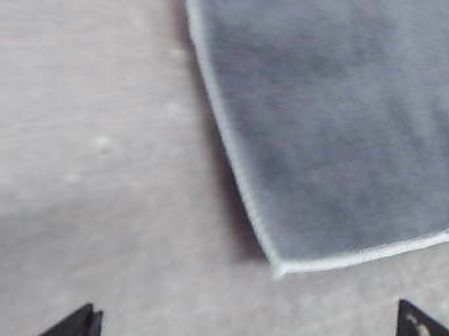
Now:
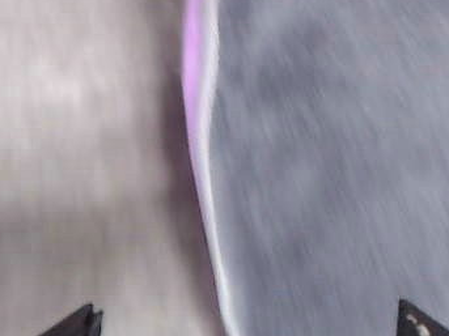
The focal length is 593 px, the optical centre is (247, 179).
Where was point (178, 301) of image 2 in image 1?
[172, 34]
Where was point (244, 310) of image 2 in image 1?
[212, 47]
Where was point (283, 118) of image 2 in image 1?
out of view
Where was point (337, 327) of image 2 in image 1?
[271, 67]
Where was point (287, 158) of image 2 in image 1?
out of view
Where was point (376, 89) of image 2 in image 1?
out of view
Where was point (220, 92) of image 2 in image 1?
out of view
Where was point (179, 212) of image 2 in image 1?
out of view
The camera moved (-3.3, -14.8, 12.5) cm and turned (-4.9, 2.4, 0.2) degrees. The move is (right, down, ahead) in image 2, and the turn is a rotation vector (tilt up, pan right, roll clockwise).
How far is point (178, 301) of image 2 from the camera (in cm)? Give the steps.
Match in image 1: (172, 34)
Lens distortion: small
With the camera's turn undone = (172, 34) rotated by (4.9, -2.4, -0.2) degrees = (144, -22)
Disparity in y = -22 - 301 = -323 px
Pixels from centre = -22 - 179 = -201 px
Depth = (focal length * move down - pixels from centre * move ahead) / disparity = (593 * (-14.8) - (-201) * 12.5) / (-323) = (-8776.4 - (-2512.5)) / (-323) = -6263.9 / (-323) = 19.4 cm
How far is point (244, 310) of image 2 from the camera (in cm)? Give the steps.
Match in image 1: (212, 47)
Lens distortion: small
With the camera's turn undone = (212, 47) rotated by (4.9, -2.4, -0.2) degrees = (185, -8)
Disparity in y = -8 - 310 = -318 px
Pixels from centre = -8 - 179 = -187 px
Depth = (focal length * move down - pixels from centre * move ahead) / disparity = (593 * (-14.8) - (-187) * 12.5) / (-318) = (-8776.4 - (-2337.5)) / (-318) = -6438.9 / (-318) = 20.2 cm
